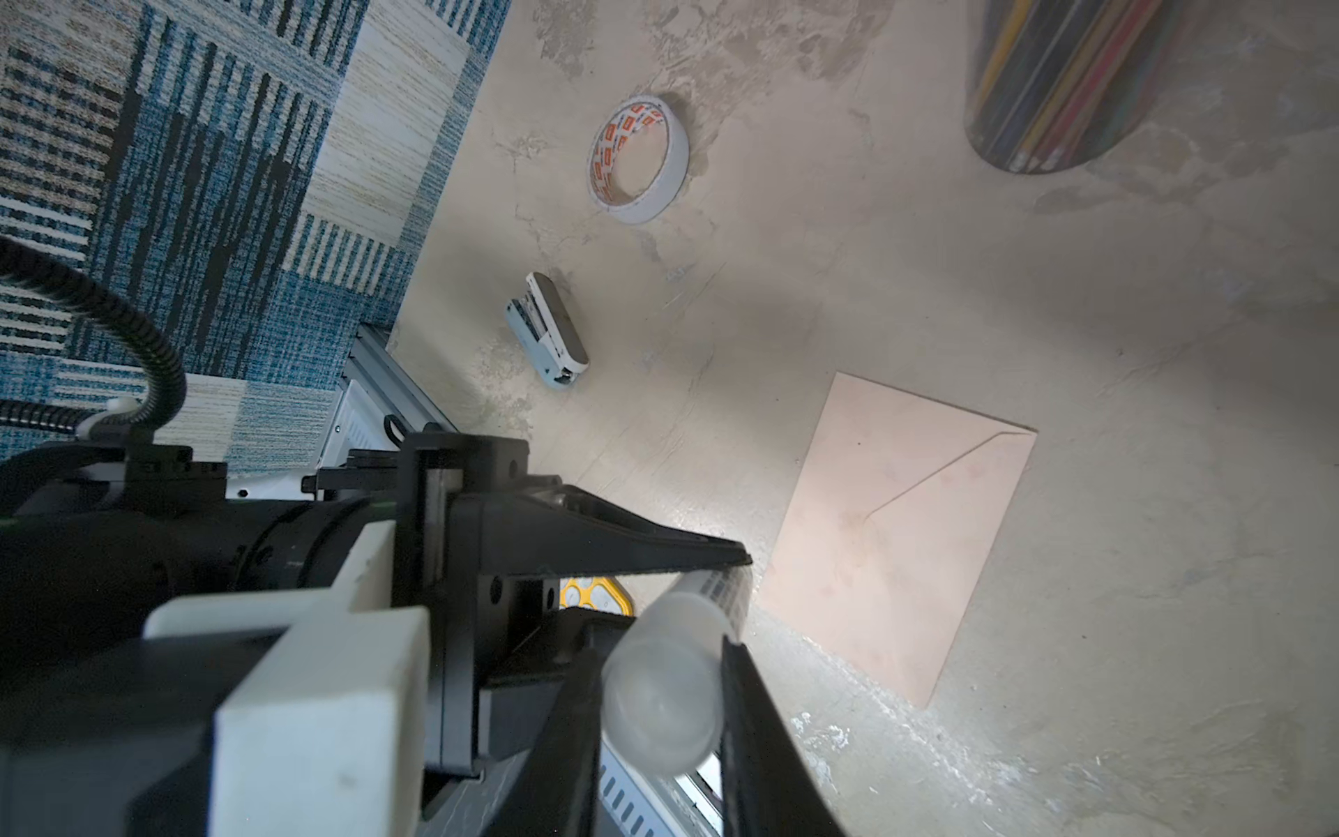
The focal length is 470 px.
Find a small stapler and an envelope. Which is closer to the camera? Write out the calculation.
Small stapler: pixel (537, 315), depth ≈ 43.1 cm
Envelope: pixel (913, 469), depth ≈ 28.6 cm
Depths: 28.6 < 43.1
Answer: envelope
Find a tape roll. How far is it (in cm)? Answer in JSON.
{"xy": [639, 111], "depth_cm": 39.8}
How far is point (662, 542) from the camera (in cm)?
14.6
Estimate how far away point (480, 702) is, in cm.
13.4
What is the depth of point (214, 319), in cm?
53.2
